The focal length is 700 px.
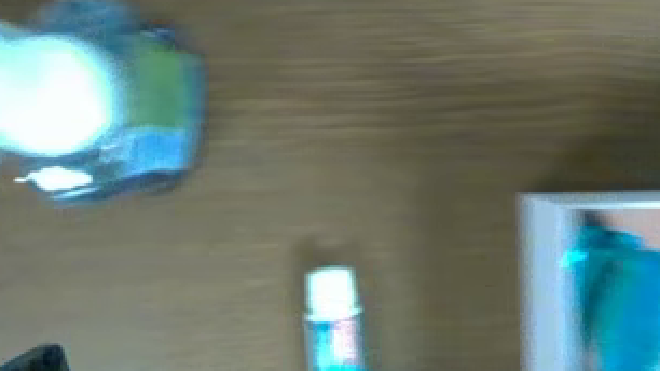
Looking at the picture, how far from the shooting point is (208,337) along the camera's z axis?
0.380m

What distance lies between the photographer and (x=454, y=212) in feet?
1.194

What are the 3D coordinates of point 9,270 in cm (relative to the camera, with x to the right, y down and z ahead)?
(-16.4, 4.3, 39.0)

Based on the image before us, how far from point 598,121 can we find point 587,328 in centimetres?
12.1

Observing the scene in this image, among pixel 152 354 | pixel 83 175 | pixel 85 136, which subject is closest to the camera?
pixel 85 136

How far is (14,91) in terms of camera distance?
24.4 cm

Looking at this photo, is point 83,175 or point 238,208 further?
point 238,208

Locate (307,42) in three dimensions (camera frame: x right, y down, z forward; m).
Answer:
(-0.011, -0.076, 0.369)

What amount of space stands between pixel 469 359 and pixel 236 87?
187 mm

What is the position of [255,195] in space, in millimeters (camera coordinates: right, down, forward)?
(-37, 4, 374)

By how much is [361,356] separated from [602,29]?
0.703 feet

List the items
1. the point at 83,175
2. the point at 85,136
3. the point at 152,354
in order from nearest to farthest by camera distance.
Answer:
the point at 85,136 < the point at 83,175 < the point at 152,354

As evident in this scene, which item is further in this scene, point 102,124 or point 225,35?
point 225,35

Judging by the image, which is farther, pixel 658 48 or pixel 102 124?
pixel 658 48

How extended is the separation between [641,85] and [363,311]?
189 mm

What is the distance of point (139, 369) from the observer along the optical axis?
15.12 inches

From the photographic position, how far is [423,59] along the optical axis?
363 millimetres

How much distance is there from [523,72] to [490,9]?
0.037m

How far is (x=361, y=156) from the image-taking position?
36.8 centimetres

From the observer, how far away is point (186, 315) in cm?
38.0

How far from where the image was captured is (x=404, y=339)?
1.210 ft

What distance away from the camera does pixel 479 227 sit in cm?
36.3

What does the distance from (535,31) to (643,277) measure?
15.5 cm
